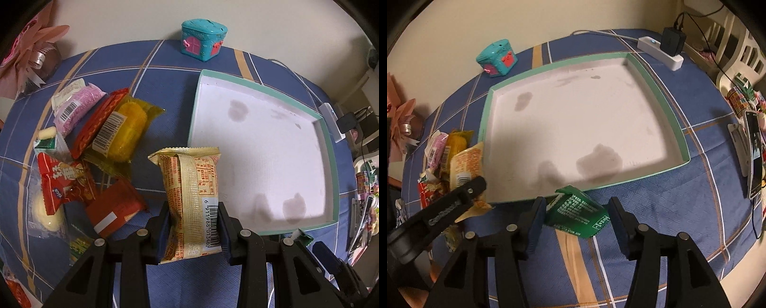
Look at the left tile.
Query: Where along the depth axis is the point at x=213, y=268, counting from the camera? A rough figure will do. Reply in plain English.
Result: From the viewpoint of this photo, the point at x=213, y=268 is 0.15 m away.
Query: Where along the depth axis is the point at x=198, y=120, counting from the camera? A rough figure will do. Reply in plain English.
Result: From the viewpoint of this photo, the point at x=198, y=120 is 0.20 m away.
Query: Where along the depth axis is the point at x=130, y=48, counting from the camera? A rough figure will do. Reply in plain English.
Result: From the viewpoint of this photo, the point at x=130, y=48 is 0.25 m away.
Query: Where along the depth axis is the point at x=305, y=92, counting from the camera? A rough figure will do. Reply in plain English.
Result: From the viewpoint of this photo, the point at x=305, y=92 is 0.28 m away.
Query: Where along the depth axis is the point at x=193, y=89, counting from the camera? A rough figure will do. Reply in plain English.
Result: From the viewpoint of this photo, the point at x=193, y=89 is 0.22 m away.
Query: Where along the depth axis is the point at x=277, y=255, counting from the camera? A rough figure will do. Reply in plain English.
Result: From the viewpoint of this photo, the point at x=277, y=255 is 0.06 m away.
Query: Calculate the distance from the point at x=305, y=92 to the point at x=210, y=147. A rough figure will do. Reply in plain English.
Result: Straight-line distance, the point at x=305, y=92 to the point at x=210, y=147: 0.41 m.
